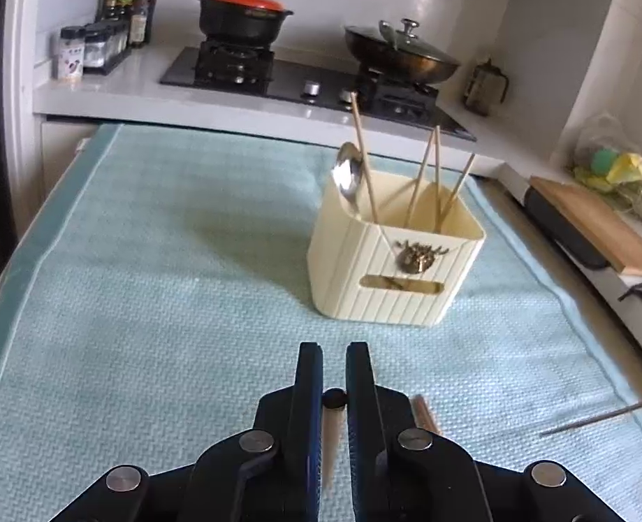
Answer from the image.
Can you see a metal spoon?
Yes.
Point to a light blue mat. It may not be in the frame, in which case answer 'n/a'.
166,313
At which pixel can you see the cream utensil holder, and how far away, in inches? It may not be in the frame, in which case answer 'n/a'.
395,251, 16 inches
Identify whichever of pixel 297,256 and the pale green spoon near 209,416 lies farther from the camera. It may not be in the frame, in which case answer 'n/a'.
n/a
